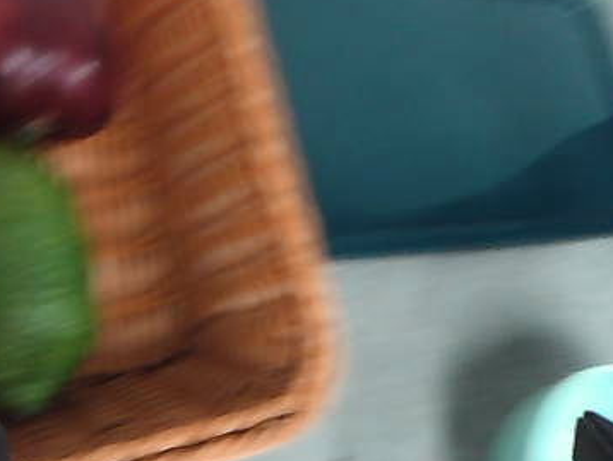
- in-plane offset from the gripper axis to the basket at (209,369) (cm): left: 3.2, down: 6.8
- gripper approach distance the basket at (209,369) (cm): 14.4
